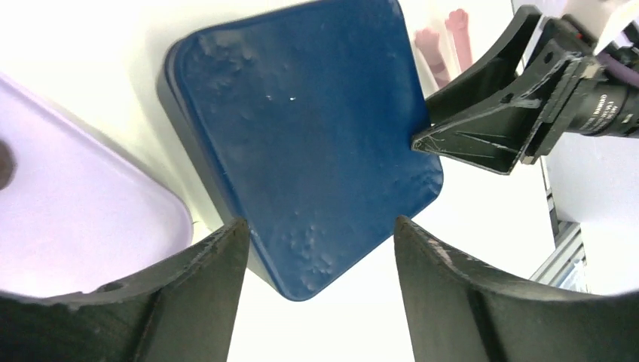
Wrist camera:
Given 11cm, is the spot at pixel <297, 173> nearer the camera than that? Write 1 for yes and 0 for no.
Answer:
0
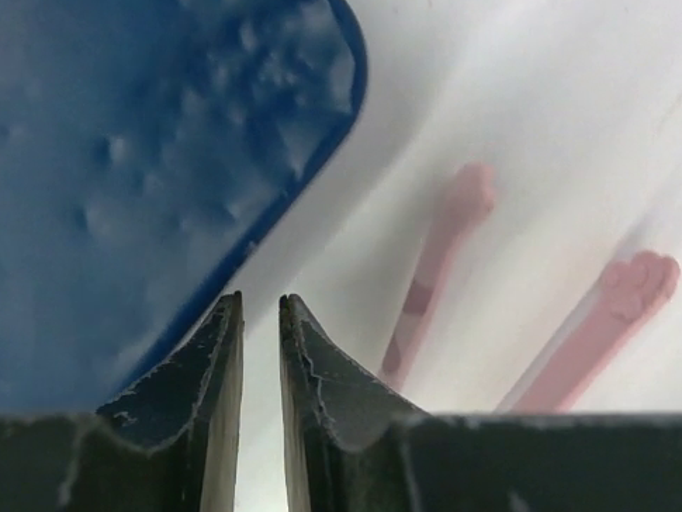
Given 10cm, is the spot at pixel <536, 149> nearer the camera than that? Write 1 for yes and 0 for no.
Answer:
0
